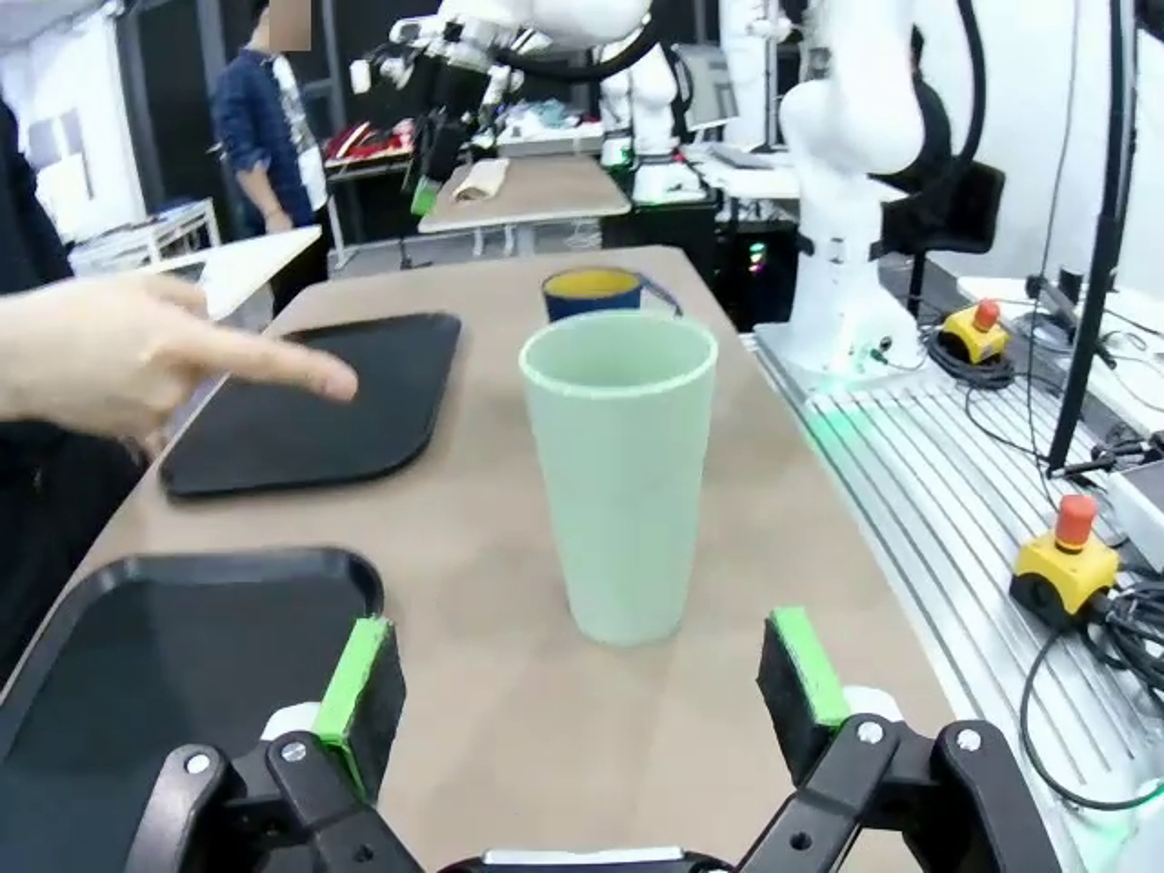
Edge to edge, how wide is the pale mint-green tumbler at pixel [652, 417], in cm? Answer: 7 cm wide.
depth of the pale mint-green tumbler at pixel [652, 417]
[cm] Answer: About 26 cm.
